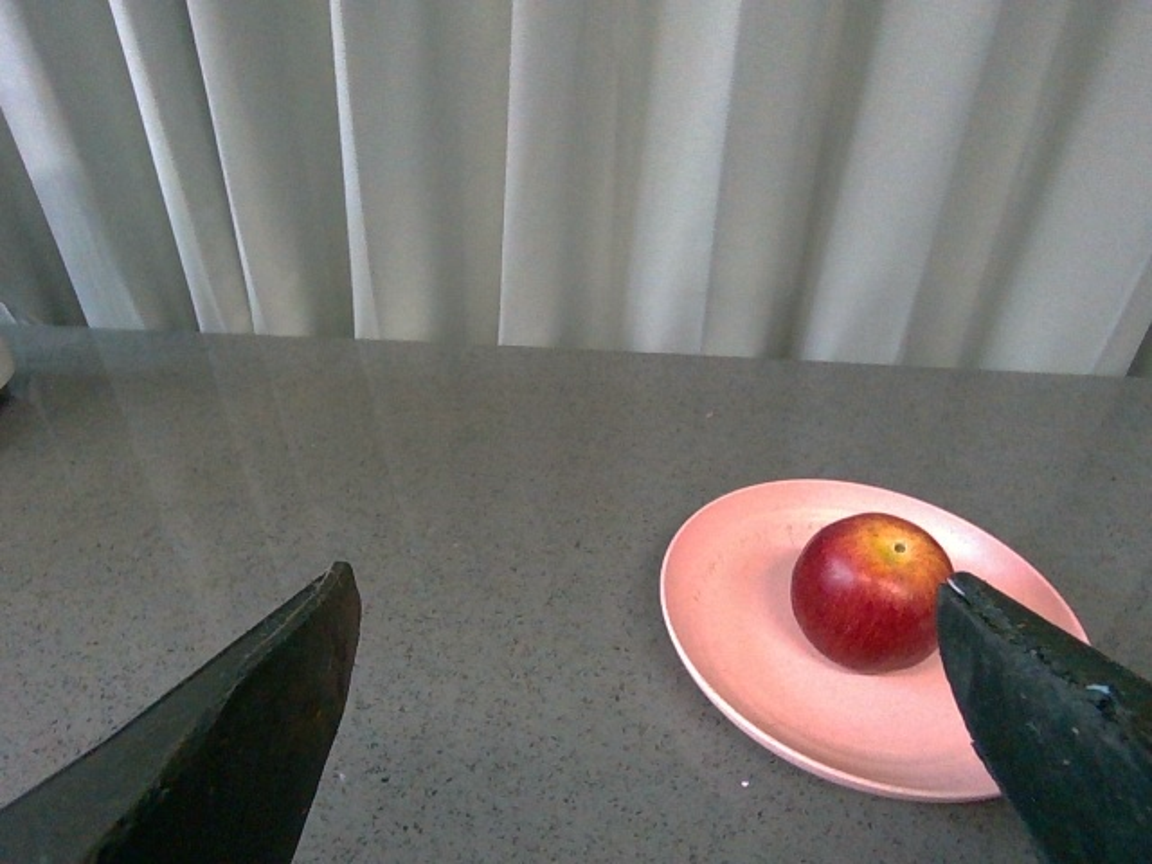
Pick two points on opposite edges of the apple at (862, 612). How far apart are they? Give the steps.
Real span ≈ 7.9 cm
Edge pixels: (849, 666), (886, 515)
Span in the image = √((886 - 849)² + (666 - 515)²) = 155 px
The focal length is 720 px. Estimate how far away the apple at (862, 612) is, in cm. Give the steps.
Depth = focal length · real span / span in the image = 720 · 7.9 / 155 = 36.7 cm
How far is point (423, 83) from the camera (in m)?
0.618
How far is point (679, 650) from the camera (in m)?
0.364
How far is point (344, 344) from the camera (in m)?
0.764
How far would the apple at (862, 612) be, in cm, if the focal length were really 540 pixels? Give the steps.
Depth = focal length · real span / span in the image = 540 · 7.9 / 155 = 27.5 cm
